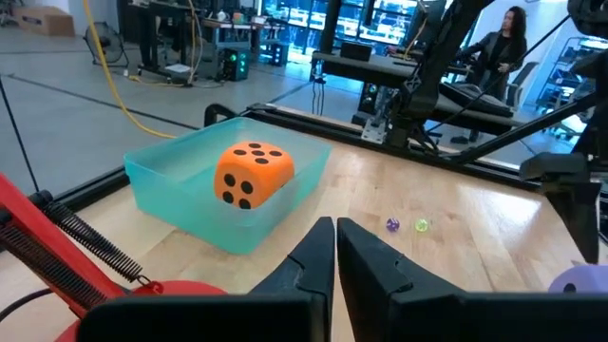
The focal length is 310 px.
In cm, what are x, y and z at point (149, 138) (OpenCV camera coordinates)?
(-126.8, -29.0, 247.3)

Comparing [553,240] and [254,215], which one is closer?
[254,215]

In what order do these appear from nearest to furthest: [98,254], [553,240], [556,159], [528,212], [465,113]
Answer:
[98,254], [556,159], [553,240], [528,212], [465,113]

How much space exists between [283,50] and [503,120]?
169.18 inches

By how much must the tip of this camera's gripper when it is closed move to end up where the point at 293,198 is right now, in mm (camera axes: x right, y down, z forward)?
(-28, 13, 303)

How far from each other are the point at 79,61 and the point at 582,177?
17.249ft

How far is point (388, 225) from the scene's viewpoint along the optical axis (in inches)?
17.14

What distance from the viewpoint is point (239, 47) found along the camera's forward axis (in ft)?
14.374

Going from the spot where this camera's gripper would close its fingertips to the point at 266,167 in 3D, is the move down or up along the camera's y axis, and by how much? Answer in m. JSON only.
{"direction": "up", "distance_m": 0.027}

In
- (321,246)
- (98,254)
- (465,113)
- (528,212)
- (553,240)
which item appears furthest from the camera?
(465,113)

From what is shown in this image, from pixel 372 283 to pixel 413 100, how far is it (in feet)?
2.081

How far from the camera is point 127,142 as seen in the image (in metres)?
2.336

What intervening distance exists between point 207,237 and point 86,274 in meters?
0.193

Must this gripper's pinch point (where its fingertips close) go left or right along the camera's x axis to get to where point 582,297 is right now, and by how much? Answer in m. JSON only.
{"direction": "right", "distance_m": 0.022}

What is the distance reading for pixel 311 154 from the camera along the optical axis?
52.3 centimetres

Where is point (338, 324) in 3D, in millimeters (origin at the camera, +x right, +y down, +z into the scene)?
(30, 139, 282)

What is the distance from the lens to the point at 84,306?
0.149m

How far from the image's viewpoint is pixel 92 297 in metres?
0.151

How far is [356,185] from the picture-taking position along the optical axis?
53.7 cm

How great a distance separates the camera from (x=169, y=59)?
4363 mm

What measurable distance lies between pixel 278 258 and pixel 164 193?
147mm

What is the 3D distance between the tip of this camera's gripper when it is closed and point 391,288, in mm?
50

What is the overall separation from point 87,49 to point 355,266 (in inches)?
234.98

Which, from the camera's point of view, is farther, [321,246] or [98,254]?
[98,254]

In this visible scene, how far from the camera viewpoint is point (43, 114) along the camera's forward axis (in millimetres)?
2501

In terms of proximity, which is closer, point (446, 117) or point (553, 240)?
point (553, 240)

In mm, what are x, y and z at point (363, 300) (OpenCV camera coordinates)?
(14, 32, 77)
